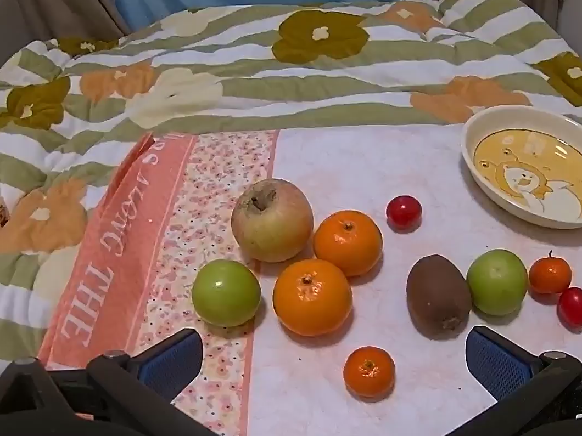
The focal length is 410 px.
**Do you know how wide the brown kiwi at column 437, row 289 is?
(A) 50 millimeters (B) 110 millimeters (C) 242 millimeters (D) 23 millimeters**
(A)

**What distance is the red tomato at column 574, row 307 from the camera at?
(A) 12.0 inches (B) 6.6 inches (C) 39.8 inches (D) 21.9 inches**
(A)

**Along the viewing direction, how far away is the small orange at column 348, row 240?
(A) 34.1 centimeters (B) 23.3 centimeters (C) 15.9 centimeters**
(A)

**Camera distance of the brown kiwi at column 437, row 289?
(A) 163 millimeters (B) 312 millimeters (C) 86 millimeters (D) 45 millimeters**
(B)

